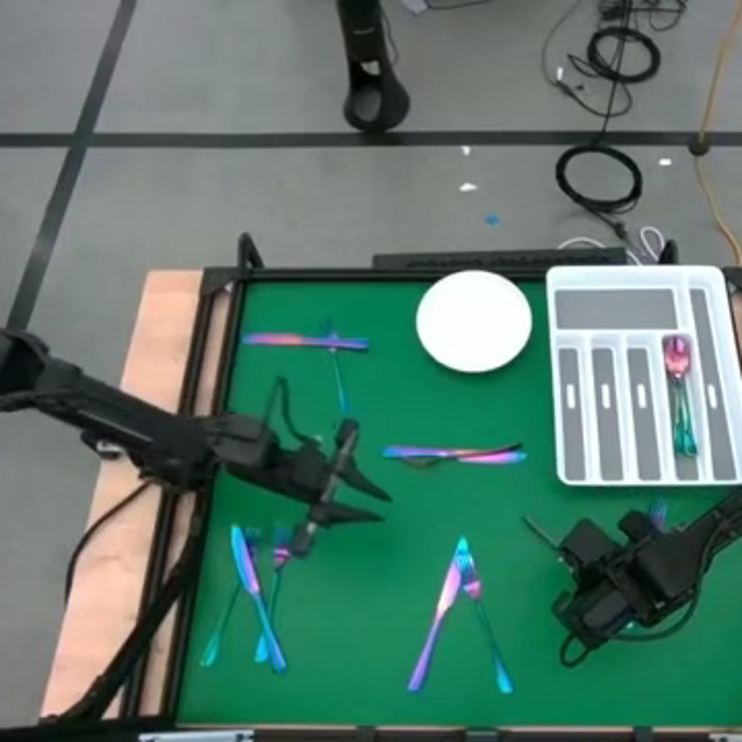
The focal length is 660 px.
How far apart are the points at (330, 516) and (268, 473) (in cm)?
9.6
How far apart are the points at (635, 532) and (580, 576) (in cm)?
9.6
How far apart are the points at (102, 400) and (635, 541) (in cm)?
69.0
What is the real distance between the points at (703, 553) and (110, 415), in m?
0.675
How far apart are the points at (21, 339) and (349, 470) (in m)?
0.398
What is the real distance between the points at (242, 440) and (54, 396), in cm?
20.0
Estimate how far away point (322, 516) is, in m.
0.807
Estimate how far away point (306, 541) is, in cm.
78.4
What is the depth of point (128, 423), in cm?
76.3
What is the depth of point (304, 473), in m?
0.765
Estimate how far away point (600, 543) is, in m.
0.852
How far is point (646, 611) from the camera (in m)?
0.732
